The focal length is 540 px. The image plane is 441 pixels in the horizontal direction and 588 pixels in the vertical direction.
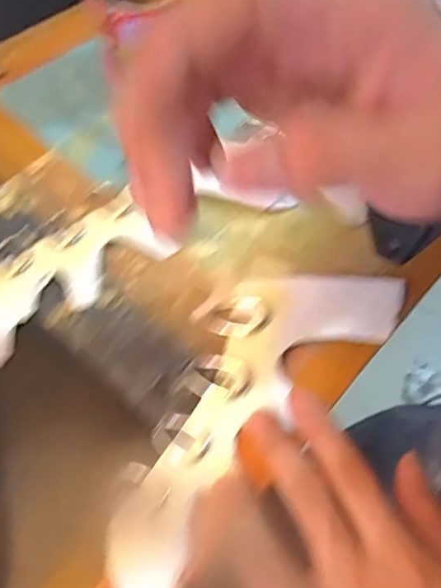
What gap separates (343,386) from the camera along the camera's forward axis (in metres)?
0.285

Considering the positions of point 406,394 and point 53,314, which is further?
point 406,394

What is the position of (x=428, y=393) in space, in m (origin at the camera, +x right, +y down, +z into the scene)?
(0.407, 0.195, 1.032)

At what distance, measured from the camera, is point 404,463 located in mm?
255

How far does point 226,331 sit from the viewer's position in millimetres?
295

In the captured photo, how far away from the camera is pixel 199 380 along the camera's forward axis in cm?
28.3

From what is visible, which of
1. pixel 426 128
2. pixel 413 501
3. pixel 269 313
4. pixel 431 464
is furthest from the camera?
pixel 431 464

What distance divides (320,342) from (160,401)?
0.092m

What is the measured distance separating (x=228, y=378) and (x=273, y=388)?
0.024 m

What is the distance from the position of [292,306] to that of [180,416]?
0.279 ft

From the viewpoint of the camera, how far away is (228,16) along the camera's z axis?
0.432 feet

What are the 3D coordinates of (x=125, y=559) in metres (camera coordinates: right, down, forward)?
(-0.043, 0.120, 0.244)

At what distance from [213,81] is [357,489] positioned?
177 mm

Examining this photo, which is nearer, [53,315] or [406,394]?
[53,315]

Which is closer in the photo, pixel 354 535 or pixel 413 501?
pixel 354 535

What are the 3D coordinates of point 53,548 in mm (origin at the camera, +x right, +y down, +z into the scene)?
(-85, 130, 277)

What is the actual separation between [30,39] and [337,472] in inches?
14.31

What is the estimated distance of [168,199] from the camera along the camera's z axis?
156mm

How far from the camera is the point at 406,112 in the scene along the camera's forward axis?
15.5 centimetres

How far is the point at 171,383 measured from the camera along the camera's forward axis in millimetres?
285

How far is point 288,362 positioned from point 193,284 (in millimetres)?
70

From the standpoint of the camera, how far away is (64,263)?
0.313m

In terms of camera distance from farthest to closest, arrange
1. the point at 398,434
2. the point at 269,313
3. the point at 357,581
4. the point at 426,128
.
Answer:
the point at 398,434 > the point at 269,313 > the point at 357,581 > the point at 426,128
